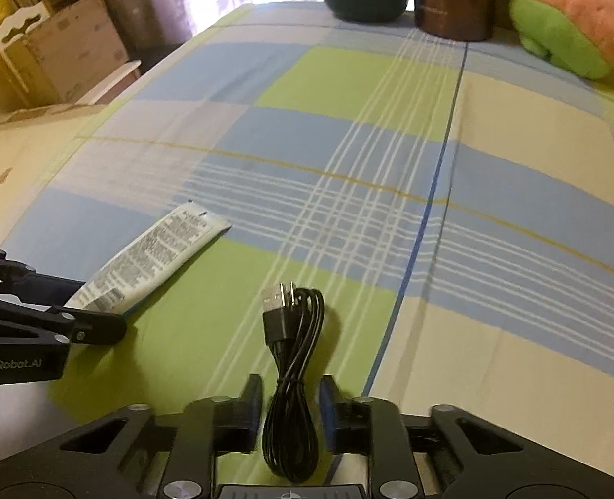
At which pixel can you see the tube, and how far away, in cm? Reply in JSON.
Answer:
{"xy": [157, 259], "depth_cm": 22.5}

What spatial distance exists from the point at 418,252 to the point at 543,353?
0.095m

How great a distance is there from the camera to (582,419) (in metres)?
0.139

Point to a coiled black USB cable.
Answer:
(291,329)

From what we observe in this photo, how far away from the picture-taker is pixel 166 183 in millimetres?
280

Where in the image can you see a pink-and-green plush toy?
(572, 18)

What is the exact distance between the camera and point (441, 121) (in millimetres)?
292

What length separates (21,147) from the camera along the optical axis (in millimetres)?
1035

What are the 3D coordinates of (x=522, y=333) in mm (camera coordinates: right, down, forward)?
(118, 42, 175)

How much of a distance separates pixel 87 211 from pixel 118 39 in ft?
5.085

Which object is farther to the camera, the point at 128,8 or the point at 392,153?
the point at 128,8

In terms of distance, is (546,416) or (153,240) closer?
(546,416)

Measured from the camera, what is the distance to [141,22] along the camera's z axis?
1596 mm

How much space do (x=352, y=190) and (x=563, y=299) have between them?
0.156 metres

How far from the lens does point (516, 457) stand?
58mm

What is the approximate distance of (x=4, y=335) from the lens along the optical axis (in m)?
0.106

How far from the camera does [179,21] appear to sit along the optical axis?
1555 mm

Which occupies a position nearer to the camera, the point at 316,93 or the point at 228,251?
the point at 228,251

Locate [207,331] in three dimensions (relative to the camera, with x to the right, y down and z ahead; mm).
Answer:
(-55, 45, 199)

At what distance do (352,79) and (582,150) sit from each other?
233mm
